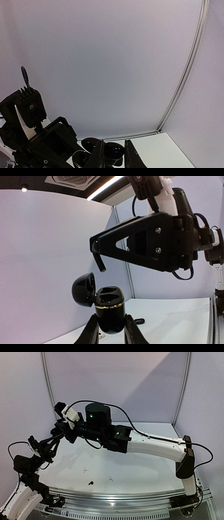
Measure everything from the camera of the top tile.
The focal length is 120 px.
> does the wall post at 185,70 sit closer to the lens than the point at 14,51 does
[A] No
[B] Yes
A
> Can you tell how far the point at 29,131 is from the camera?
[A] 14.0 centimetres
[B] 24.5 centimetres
A
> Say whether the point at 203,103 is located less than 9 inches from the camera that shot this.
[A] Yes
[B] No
B
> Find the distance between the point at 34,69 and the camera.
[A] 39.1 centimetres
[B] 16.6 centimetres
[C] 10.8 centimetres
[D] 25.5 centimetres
A
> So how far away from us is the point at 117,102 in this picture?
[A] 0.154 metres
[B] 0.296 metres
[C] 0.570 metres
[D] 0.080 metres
C
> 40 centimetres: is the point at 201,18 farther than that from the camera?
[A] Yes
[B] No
A
